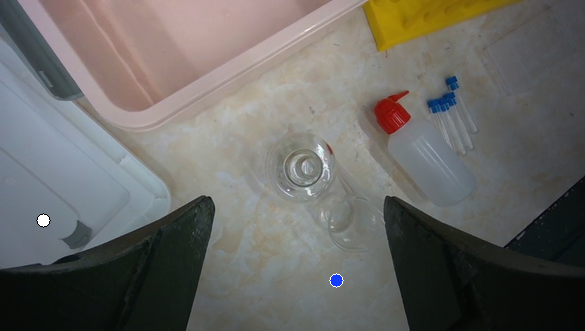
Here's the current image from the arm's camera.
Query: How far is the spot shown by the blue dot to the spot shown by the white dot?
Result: 343 mm
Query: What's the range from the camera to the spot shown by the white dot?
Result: 323 mm
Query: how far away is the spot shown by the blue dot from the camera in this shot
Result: 377 mm
